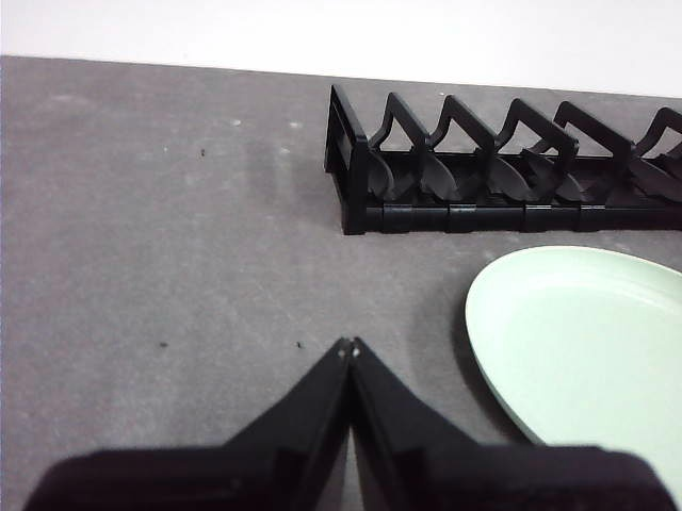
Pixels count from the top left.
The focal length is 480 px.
### After a 30 centimeters push forward along its pointing axis, is the end effector still shy of the green plate at pixel (x=586, y=352)? Return JSON.
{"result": false}

### How far left/right must the TCP travel to sit in line with the green plate at pixel (x=586, y=352)? Measure in cm. Return JSON. Count right as positive.
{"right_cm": 14.2}

